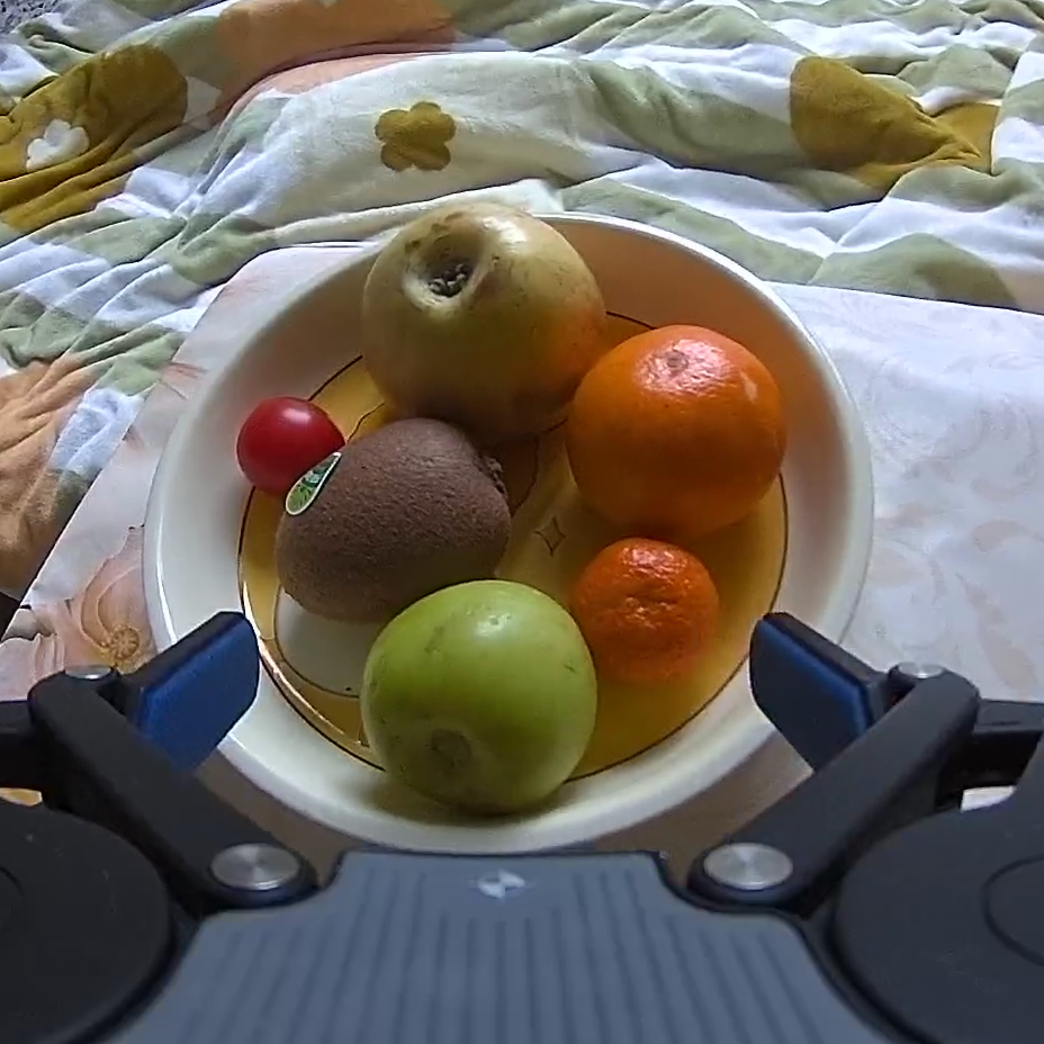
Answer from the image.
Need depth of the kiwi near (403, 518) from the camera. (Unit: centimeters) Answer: 19.6 centimeters, roughly.
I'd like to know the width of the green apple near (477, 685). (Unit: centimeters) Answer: Maybe 5.0 centimeters.
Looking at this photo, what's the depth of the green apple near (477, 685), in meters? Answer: Estimated at 0.163 meters.
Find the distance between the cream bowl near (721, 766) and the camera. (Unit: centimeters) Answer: About 16.0 centimeters.
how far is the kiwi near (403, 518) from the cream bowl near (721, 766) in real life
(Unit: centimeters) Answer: Somewhere around 9.2 centimeters.
